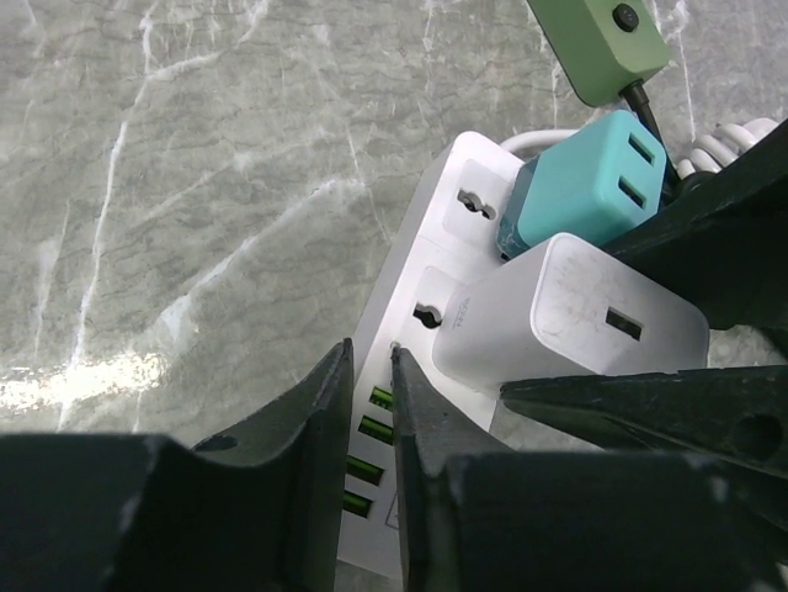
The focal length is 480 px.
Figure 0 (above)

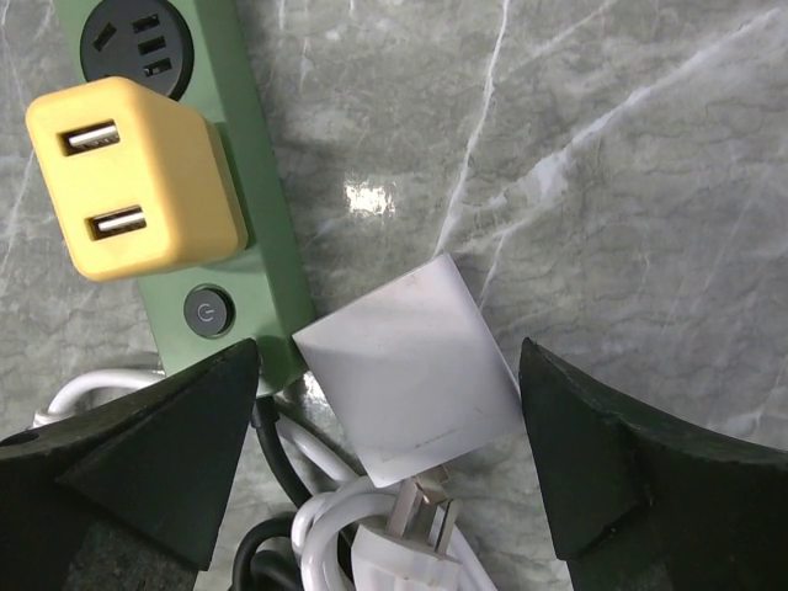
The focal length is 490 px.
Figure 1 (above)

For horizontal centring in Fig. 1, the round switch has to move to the right.
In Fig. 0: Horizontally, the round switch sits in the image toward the right.
